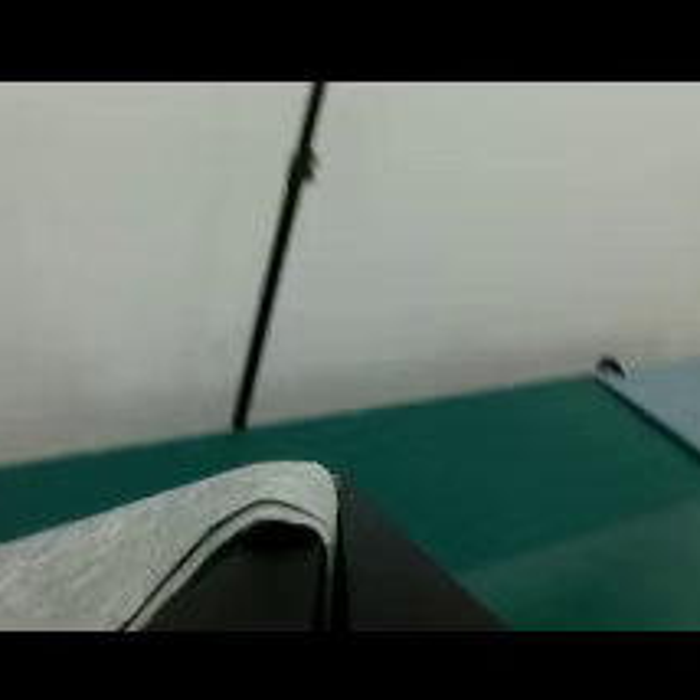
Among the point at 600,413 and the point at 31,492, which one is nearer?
the point at 31,492

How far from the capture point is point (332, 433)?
105.8 centimetres

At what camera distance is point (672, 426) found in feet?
4.132

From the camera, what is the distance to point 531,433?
1163mm

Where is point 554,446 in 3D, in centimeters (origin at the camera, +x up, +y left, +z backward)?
(-14.0, -29.6, -114.4)

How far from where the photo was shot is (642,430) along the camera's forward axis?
4.075ft

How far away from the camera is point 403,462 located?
1.030 meters

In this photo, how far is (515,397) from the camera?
4.114 feet

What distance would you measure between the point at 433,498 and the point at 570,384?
472mm

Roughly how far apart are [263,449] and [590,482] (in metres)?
0.449

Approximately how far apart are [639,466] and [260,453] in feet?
1.823

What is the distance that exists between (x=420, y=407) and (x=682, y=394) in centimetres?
52.5

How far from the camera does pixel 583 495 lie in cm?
104.6

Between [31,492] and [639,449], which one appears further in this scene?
[639,449]

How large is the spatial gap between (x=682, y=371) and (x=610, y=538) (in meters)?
0.613

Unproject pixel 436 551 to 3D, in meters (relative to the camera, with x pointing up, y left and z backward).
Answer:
(-0.228, -0.098, -0.886)

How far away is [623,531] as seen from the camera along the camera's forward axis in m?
0.989

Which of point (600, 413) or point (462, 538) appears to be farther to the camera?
point (600, 413)

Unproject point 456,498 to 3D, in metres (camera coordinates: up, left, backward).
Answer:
(-0.186, -0.133, -0.981)

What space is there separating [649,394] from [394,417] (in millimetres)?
508

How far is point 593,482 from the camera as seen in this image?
42.45 inches
